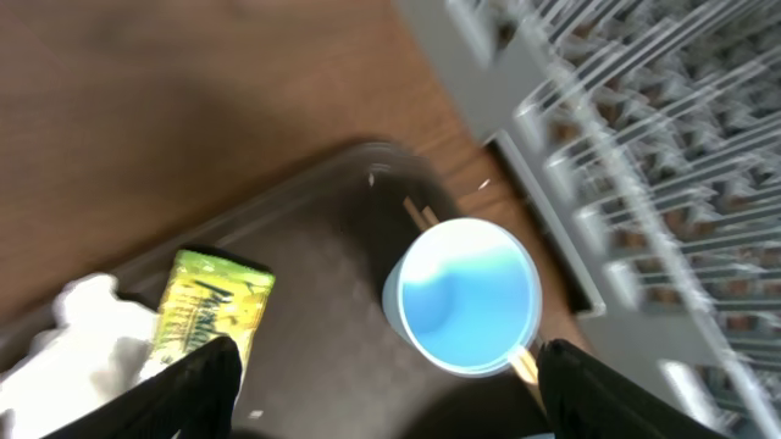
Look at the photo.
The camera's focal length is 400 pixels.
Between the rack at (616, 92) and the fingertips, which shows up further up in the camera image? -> the rack at (616, 92)
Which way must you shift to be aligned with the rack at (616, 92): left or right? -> right
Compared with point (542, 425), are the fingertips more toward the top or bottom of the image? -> top
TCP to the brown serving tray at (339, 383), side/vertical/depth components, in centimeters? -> 3.4 centimeters to the left, 13.3 centimeters down and 11.1 centimeters forward
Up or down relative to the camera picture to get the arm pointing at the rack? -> up
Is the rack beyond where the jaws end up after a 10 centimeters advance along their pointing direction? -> yep
